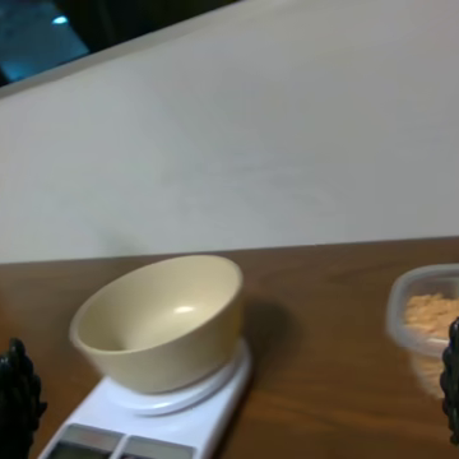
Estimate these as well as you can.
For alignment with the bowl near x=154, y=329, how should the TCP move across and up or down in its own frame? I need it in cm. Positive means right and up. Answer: [-8.5, -22.4]
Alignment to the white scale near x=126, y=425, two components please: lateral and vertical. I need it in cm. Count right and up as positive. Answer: [-9.3, -24.1]
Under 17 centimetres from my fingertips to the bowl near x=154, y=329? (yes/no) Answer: No
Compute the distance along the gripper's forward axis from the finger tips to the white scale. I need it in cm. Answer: 18.8
